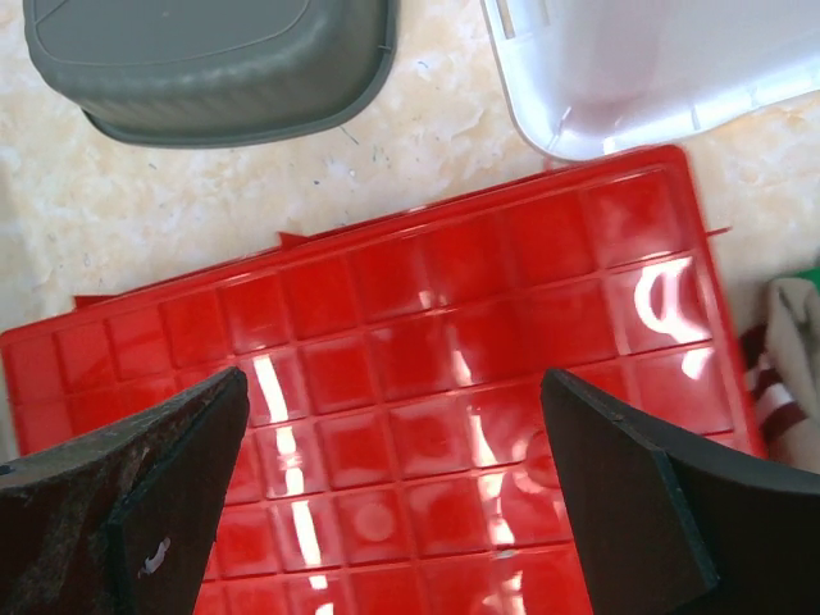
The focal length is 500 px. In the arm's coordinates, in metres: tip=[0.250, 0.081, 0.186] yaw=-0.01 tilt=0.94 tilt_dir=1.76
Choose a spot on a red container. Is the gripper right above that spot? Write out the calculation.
Red container: at (393, 340)
Going straight down, the gripper lands at: (449, 361)
Gap right in the image ~ -0.027 m
Gap up in the image ~ 0.010 m
Image right, in the arm's axes = (cos(yaw), sin(yaw)) = (cos(-0.01), sin(-0.01)) = (1.000, -0.010)
Image up, in the arm's axes = (-sin(yaw), cos(yaw)) = (0.010, 1.000)
Move = gap right * image right + gap up * image up = -0.027 * (1.000, -0.010) + 0.010 * (0.010, 1.000) = (-0.027, 0.010) m
Target = tip + move = (0.250, 0.081) + (-0.027, 0.010) = (0.223, 0.091) m
Distance to move = sqrt((-0.027)**2 + 0.010**2) = 0.029 m
Lined up (within 0.02 m)? 0.029 >= 0.02, so no
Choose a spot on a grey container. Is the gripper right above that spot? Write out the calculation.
Grey container: at (167, 73)
Going straight down, the gripper lands at: (449, 361)
Gap right in the image ~ -0.173 m
Gap up in the image ~ 0.166 m
Image right, in the arm's axes = (cos(yaw), sin(yaw)) = (cos(-0.01), sin(-0.01)) = (1.000, -0.010)
Image up, in the arm's axes = (-sin(yaw), cos(yaw)) = (0.010, 1.000)
Move = gap right * image right + gap up * image up = -0.173 * (1.000, -0.010) + 0.166 * (0.010, 1.000) = (-0.171, 0.168) m
Target = tip + move = (0.250, 0.081) + (-0.171, 0.168) = (0.079, 0.249) m
Distance to move = sqrt((-0.171)**2 + 0.168**2) = 0.240 m
Lined up (within 0.02 m)? 0.240 >= 0.02, so no
